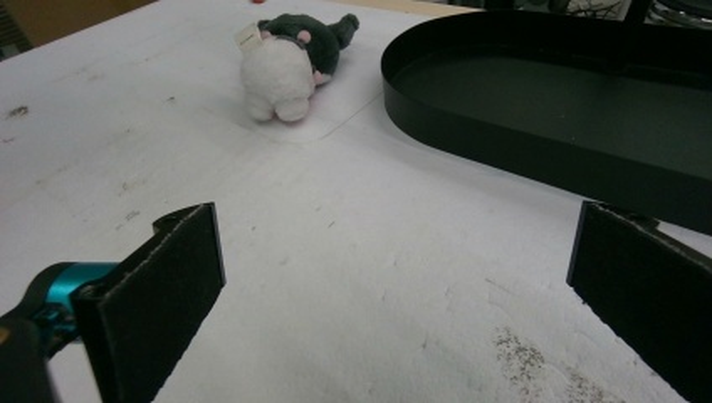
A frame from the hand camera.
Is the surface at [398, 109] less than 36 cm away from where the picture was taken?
yes
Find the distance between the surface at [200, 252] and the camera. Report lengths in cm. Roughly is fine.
approximately 7 cm
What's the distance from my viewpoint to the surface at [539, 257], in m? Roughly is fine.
approximately 0.17 m
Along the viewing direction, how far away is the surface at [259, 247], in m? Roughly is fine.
approximately 0.19 m
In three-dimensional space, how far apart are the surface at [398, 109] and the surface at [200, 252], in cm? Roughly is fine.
approximately 19 cm
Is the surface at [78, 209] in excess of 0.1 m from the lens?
yes
